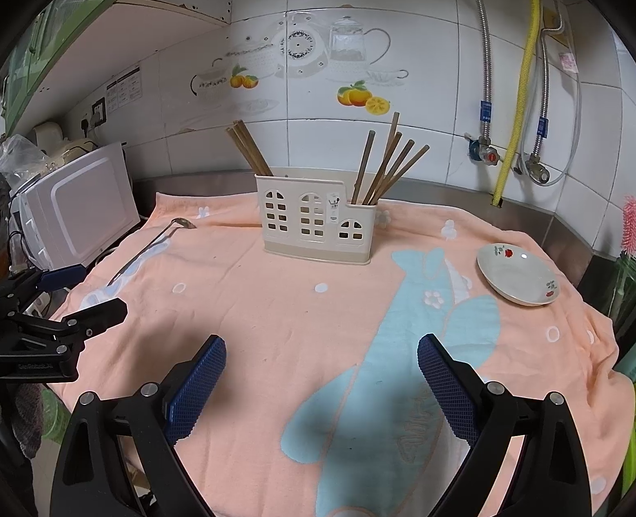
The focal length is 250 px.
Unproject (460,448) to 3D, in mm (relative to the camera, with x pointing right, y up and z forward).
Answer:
(143, -187, 166)

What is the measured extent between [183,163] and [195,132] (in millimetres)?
92

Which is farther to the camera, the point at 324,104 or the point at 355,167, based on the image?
the point at 355,167

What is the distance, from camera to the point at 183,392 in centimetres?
6.4

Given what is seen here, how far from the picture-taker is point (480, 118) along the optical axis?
1.133 feet

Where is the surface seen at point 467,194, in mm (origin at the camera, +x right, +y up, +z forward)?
(309, 135, 442)

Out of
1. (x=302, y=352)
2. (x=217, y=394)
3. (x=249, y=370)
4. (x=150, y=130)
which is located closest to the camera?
(x=217, y=394)

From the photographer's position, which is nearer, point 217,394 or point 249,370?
point 217,394

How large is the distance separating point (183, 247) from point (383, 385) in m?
0.443

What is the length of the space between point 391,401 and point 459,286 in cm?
24.7

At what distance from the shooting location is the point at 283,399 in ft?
0.751

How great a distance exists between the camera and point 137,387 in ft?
0.711

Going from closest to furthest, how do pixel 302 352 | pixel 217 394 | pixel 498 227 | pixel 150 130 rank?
pixel 217 394
pixel 302 352
pixel 498 227
pixel 150 130

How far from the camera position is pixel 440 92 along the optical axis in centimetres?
35.9

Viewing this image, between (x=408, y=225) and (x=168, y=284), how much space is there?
1.550 feet

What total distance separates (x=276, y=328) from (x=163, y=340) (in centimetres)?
16.1

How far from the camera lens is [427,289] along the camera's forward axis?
1.220 feet

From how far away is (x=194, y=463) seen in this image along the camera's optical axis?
0.520ft

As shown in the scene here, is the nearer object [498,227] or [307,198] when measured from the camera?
[307,198]

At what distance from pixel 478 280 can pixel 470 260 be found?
6.0 cm

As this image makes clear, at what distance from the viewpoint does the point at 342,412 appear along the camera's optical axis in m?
0.218

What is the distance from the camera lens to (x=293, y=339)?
297 millimetres

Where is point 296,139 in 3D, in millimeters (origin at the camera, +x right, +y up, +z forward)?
(-44, 244, 476)
